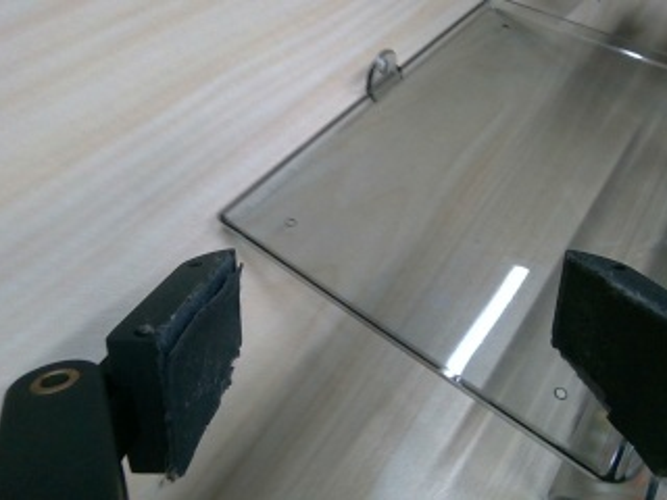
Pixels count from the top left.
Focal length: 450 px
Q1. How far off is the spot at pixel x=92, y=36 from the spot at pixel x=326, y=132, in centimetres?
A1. 9

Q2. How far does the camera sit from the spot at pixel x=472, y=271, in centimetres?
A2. 16

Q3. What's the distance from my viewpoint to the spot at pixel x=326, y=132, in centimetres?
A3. 17

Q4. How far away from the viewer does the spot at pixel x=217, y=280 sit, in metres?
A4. 0.08

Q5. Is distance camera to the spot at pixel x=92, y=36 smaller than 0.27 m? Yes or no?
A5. yes

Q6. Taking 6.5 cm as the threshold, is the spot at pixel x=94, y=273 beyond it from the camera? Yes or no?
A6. yes

